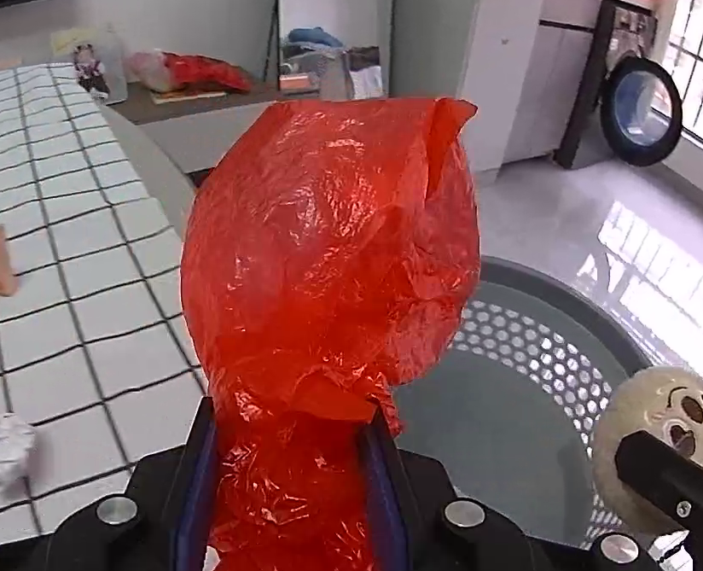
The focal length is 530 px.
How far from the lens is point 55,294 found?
0.879ft

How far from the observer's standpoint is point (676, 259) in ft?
6.250

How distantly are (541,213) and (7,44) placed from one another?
192.4 cm

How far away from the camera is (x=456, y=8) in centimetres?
144.8

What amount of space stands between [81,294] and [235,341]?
0.210 m

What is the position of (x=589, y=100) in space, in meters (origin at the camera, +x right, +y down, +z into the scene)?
(1.087, -0.814, 2.067)

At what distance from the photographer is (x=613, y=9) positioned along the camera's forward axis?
5.901 feet

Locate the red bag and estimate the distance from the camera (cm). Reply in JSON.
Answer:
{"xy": [334, 265], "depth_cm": 10.0}

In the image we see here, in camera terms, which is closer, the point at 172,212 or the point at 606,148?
the point at 172,212

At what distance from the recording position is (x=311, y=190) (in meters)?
0.108

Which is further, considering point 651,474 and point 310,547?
point 651,474

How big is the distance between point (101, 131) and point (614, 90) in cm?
221.0

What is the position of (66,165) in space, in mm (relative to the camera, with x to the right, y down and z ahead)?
(-233, -100, 376)

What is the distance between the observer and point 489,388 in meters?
0.441

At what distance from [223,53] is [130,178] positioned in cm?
132.3

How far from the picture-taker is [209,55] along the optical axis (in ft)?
4.850

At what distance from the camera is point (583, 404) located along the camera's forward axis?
15.13 inches

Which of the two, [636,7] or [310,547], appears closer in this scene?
[310,547]
